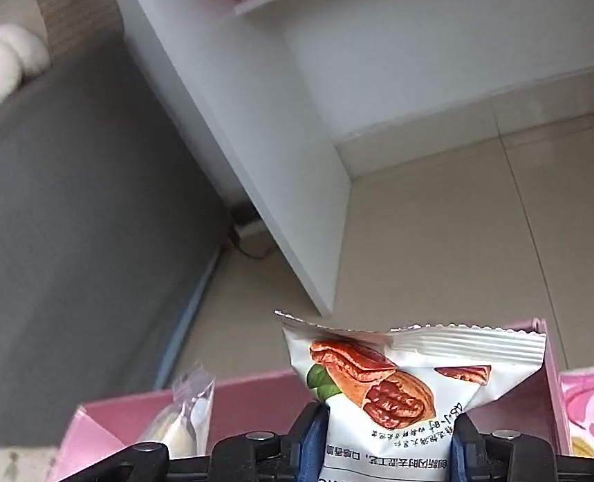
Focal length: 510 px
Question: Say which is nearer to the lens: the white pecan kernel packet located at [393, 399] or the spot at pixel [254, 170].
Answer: The white pecan kernel packet located at [393, 399]

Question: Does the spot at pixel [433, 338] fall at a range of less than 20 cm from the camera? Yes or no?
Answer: Yes

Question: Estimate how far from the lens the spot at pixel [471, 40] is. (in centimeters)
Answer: About 89.0 cm

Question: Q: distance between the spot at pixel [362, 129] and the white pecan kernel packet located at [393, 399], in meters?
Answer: About 0.968 m

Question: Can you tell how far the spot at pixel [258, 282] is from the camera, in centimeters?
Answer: About 94.1 cm

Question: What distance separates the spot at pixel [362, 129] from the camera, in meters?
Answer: About 1.045 m

